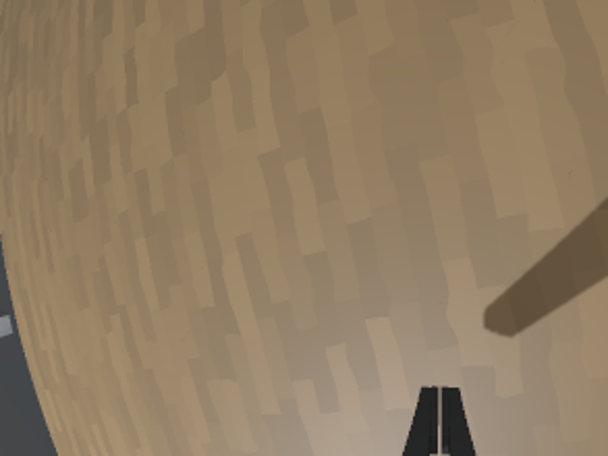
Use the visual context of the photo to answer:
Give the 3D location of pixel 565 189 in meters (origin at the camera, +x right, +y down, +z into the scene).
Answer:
(0.092, -0.017, 0.151)

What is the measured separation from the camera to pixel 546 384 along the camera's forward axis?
15.6 centimetres

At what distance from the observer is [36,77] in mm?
383

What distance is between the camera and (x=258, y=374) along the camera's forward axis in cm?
24.0

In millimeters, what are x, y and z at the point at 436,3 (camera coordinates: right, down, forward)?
(48, -95, 177)

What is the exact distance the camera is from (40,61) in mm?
379

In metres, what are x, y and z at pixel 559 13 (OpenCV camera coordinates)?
(0.088, -0.087, 0.149)

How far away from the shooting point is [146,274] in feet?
0.946

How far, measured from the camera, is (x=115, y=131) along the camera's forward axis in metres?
0.302

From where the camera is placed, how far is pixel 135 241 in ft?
0.959

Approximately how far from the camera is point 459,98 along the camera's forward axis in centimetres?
17.3

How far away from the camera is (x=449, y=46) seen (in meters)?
0.175
